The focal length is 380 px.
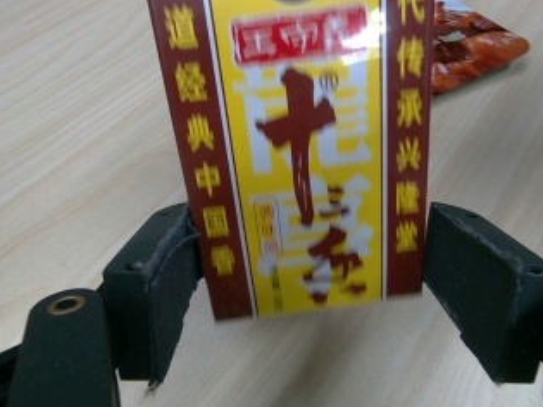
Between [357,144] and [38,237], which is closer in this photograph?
[357,144]

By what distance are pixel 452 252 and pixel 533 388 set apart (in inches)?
3.42

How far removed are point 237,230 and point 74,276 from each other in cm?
10.8

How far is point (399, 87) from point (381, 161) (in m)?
0.016

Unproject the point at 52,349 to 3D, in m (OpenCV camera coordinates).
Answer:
(-0.032, 0.021, 0.055)

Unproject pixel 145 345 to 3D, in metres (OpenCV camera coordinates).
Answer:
(-0.022, 0.025, 0.067)

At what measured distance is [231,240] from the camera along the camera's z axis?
0.282ft

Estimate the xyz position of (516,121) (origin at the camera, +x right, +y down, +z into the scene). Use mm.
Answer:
(128, -43, 191)

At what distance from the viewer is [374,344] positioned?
0.450 feet

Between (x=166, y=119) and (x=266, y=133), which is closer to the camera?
(x=266, y=133)

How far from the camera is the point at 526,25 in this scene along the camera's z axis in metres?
0.235

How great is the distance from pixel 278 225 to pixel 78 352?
4.6 cm

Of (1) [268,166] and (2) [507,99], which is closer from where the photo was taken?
(1) [268,166]

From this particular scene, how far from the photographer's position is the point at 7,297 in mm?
155

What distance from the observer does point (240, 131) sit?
0.079 m

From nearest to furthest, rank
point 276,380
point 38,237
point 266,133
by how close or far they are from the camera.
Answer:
1. point 266,133
2. point 276,380
3. point 38,237

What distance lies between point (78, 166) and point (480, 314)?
0.616 ft

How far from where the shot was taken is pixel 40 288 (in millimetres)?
157

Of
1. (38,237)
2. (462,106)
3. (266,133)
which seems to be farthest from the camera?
(462,106)

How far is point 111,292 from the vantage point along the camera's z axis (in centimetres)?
6.5

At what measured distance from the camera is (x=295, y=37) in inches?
2.89

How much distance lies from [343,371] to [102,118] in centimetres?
17.9

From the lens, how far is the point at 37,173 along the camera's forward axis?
0.190m
